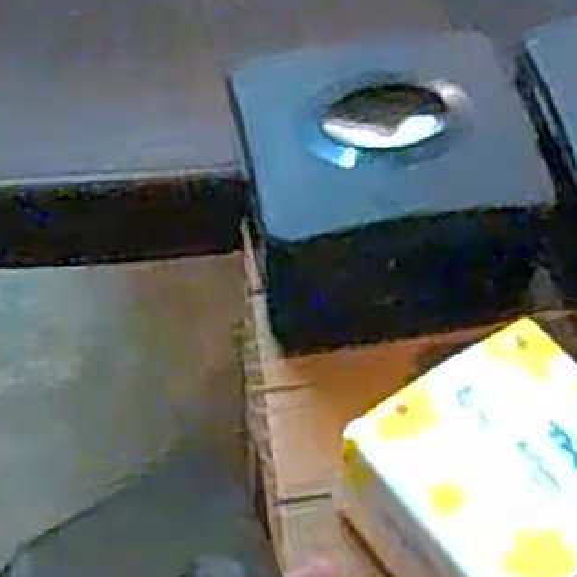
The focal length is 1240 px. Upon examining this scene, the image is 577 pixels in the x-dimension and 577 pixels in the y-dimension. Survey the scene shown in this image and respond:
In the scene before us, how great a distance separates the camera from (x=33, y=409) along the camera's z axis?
1.279m

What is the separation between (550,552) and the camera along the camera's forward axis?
439 mm

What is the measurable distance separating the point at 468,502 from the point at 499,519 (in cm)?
1.3

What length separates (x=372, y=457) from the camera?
46.6 centimetres

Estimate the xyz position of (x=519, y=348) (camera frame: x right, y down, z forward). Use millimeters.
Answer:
(93, 24, 493)

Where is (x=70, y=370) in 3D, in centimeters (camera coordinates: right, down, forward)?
(-22.3, 8.5, 130.3)

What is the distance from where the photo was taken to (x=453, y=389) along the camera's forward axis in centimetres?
48.1

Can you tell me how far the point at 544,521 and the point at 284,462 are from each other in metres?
0.133

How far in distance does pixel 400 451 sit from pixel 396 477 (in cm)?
1.0

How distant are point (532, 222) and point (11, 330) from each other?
828 mm

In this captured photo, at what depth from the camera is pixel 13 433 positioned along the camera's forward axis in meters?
1.268

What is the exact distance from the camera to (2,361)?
4.156ft

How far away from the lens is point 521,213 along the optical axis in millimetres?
542

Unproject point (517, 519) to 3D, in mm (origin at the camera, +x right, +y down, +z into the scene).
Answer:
(83, 84, 447)

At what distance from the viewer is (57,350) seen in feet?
4.253

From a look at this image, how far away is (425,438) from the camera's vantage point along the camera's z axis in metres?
0.466
